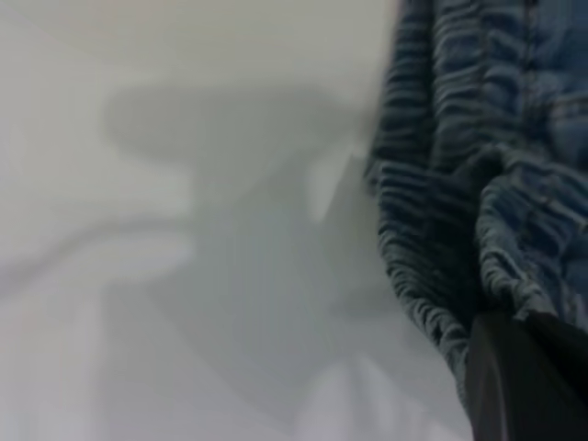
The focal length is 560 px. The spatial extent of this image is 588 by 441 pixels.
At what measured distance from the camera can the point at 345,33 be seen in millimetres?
337

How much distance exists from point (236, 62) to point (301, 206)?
3.60 inches

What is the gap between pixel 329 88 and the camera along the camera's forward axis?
1.095ft

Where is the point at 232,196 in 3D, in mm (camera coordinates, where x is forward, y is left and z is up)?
(322, 39, 18)

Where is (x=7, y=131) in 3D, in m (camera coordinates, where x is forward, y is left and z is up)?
(0.306, 0.157, 0.051)

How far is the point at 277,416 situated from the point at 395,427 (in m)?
0.067

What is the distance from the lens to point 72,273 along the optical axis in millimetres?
306

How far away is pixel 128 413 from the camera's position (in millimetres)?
301

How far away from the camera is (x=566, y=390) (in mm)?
96

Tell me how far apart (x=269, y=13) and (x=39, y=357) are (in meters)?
0.230

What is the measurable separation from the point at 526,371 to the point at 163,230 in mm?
245

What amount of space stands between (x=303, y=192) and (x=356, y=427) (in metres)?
0.135

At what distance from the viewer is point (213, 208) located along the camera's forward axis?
32.0cm

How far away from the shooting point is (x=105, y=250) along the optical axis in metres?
0.309

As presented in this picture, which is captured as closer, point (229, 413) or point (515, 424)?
point (515, 424)

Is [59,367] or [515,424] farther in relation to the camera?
[59,367]

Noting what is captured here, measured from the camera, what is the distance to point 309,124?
1.086 feet

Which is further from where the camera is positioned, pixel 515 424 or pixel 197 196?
pixel 197 196

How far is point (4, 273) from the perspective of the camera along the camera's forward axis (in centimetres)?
30.0

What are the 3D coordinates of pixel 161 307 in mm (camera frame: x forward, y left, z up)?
(309, 76, -44)
